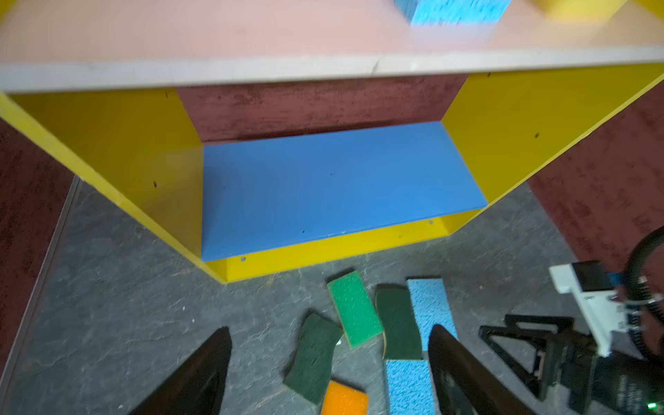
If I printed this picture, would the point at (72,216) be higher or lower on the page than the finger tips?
In the picture, the point at (72,216) appears higher than the finger tips.
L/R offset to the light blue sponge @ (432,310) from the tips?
It comes to 8.1 inches to the right.
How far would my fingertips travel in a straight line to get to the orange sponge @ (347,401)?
My estimate: 14.6 inches.
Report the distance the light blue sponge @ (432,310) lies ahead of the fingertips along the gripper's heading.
Still 10.2 inches.
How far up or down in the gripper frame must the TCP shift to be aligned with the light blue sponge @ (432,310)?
It's 11.3 inches down.
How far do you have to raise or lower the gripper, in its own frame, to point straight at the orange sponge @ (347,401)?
You'd move 13.5 inches down.
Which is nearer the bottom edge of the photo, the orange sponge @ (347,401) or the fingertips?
The orange sponge @ (347,401) is closer to the bottom edge than the fingertips.
